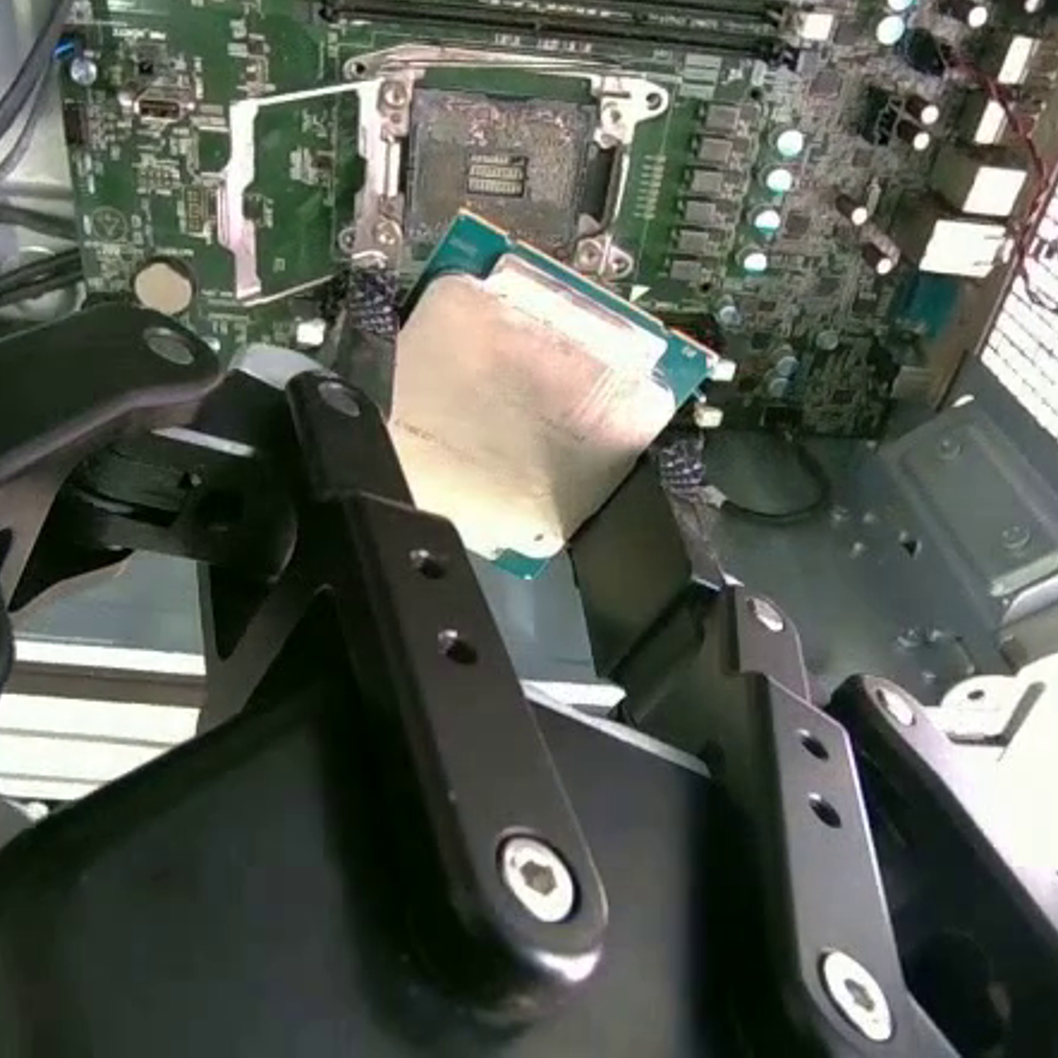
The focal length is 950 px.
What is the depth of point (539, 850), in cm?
6.4
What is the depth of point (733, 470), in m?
0.352
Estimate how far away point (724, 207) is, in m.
0.320
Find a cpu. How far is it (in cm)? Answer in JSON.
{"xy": [534, 400], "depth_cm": 14.3}
